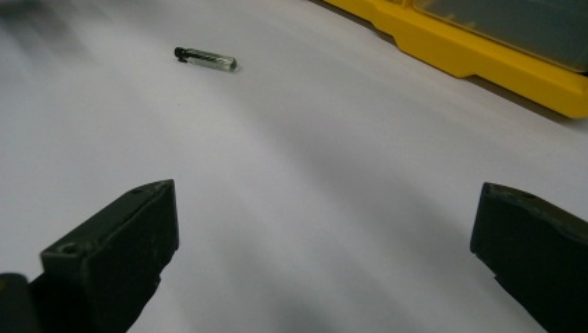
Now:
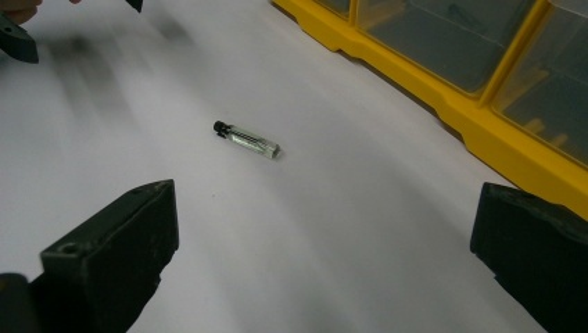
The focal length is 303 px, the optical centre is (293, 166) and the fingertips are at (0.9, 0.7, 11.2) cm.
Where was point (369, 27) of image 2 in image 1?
out of view
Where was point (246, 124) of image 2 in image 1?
[202, 46]
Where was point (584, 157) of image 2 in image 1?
[491, 33]
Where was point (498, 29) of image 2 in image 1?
out of view
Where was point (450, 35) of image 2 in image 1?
out of view
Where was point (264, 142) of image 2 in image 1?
[221, 58]
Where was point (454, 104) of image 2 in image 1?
[383, 9]
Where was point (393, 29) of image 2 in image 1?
out of view
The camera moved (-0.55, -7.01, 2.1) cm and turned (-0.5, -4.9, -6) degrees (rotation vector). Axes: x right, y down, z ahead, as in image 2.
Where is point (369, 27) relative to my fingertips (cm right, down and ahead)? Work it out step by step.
Match in image 1: out of view, so can't triangulate
Depth by eye ≈ 23.5 cm
Right of the camera ≈ 6.0 cm
Down from the camera ≈ -10.9 cm
From the fingertips = (right, down, depth) − fingertips = (6.0, -10.9, 23.5) − (0.9, 0.7, 11.2) = (5.1, -11.6, 12.3) cm
Is that point where the fingertips would close? no
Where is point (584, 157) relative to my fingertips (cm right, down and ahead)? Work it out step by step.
Match in image 1: (491, 33)
Lens distortion: small
Without the rotation = (491, 33) rotated by (0.5, 4.9, 6) degrees = (545, 45)
Disparity in y = 45 − 157 = -112 px
Pixels from centre = 45 − 166 = -121 px
Depth = (focal length × move down − pixels from centre × move ahead) ÷ disparity = (303 × (-7.01) − (-121) × 2.1) ÷ (-112) = (-2124.03 − (-254.1)) ÷ (-112) = -1869.93 ÷ (-112) = 16.7 cm
Right of the camera ≈ 16.2 cm
Down from the camera ≈ -0.5 cm
From the fingertips = (right, down, depth) − fingertips = (16.2, -0.5, 16.7) − (0.9, 0.7, 11.2) = (15.3, -1.2, 5.5) cm
Is that point where the fingertips would close? no
